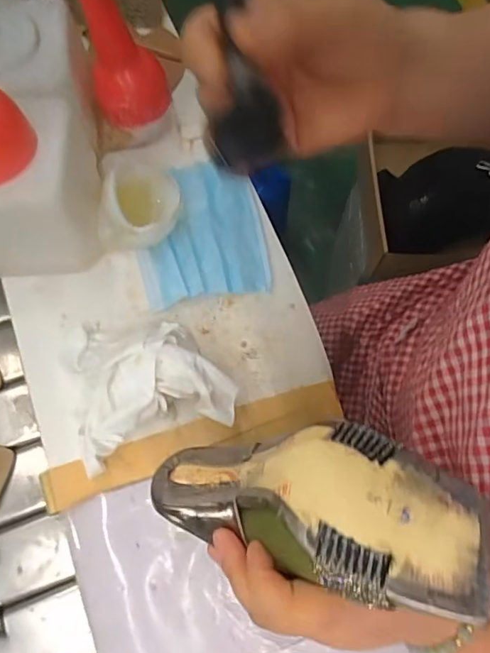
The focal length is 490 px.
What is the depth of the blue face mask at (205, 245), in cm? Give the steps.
Endpoints: (205, 162), (205, 297)
Actual size ≈ 13.1 cm
Size in the image = 297 − 162 = 135 px
Distance from the camera = focal length × actual size / size in the image = 490 × 13.1 / 135 = 47.5 cm
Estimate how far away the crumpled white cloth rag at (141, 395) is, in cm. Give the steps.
Endpoints: (79, 448), (238, 389)
Actual size ≈ 13.8 cm
Size in the image = √((238 − 79)² + (448 − 389)²) = 170 px
Distance from the camera = focal length × actual size / size in the image = 490 × 13.8 / 170 = 39.8 cm
